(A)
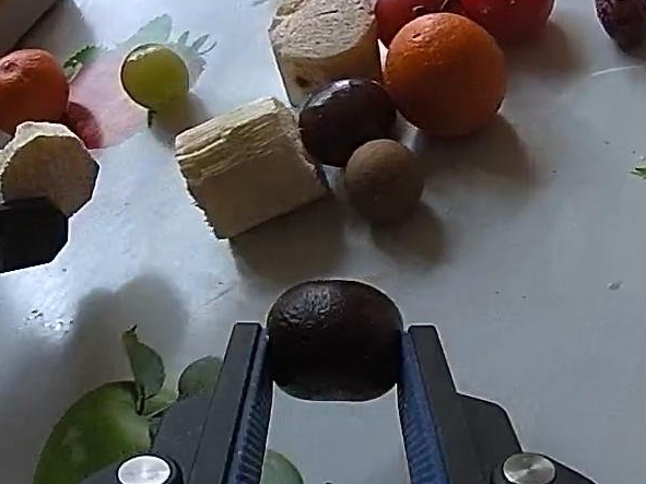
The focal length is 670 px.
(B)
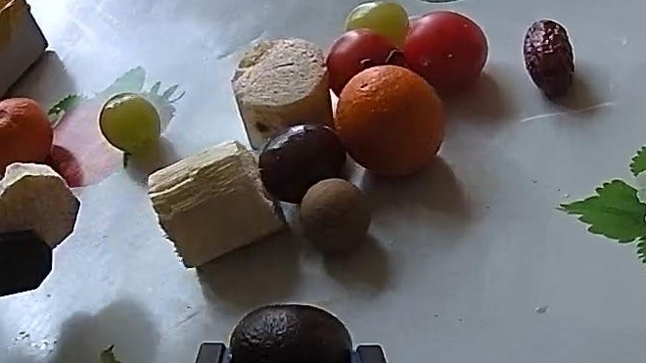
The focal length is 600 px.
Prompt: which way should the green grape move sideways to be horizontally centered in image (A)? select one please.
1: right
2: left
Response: 1

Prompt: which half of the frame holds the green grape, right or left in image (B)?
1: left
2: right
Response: 1

